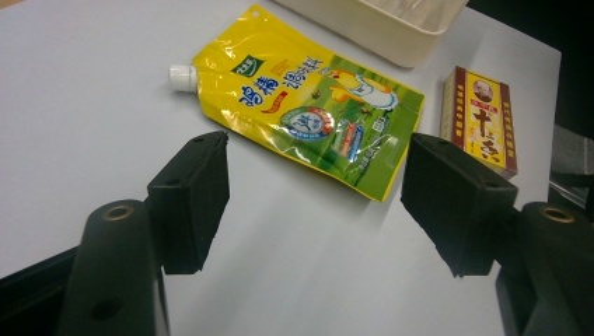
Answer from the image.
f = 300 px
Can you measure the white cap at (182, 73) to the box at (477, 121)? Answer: ~0.258 m
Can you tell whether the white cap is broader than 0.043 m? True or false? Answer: false
